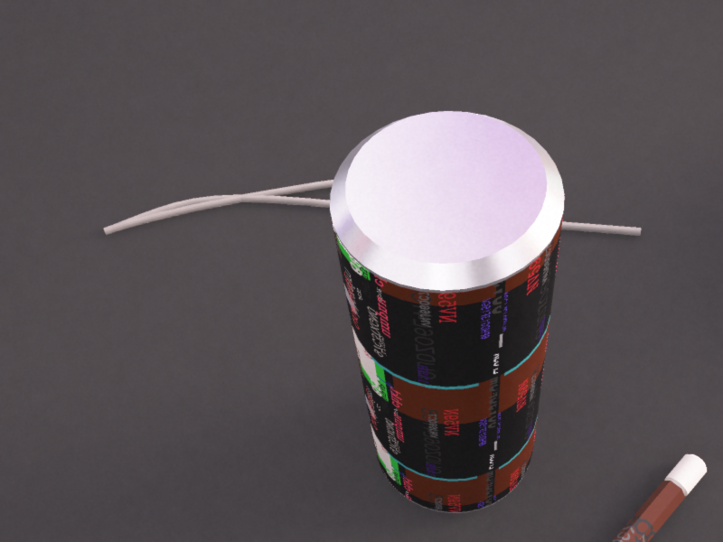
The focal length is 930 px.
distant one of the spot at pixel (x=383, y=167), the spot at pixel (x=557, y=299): the spot at pixel (x=557, y=299)
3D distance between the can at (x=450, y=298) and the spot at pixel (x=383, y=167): 4 centimeters
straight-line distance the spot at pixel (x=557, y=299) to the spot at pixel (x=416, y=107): 12 centimeters
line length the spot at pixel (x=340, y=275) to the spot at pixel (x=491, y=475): 11 centimeters
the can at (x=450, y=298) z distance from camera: 20 centimeters
